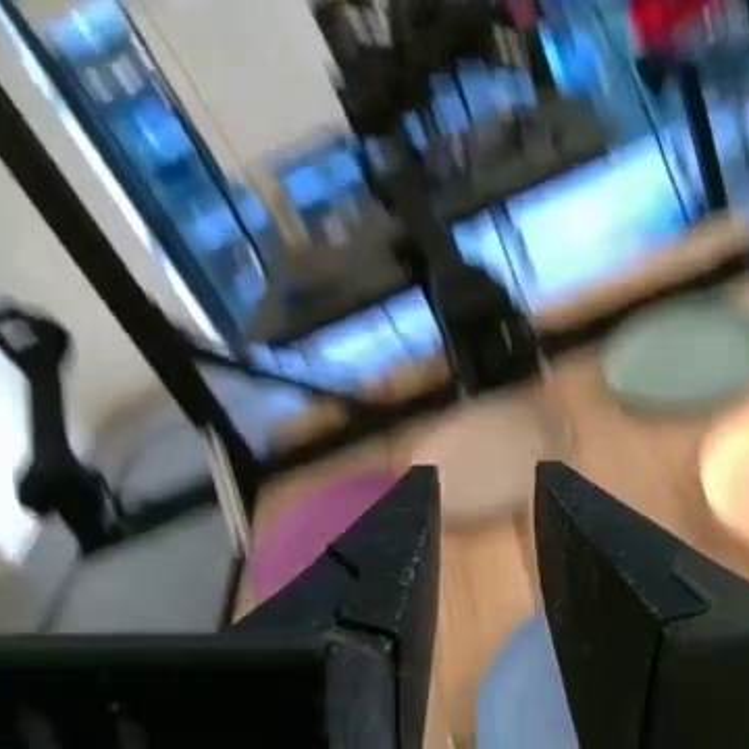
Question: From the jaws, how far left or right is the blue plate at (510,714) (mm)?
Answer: right: 50 millimeters

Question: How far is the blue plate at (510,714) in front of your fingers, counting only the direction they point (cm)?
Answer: 27.0 centimeters

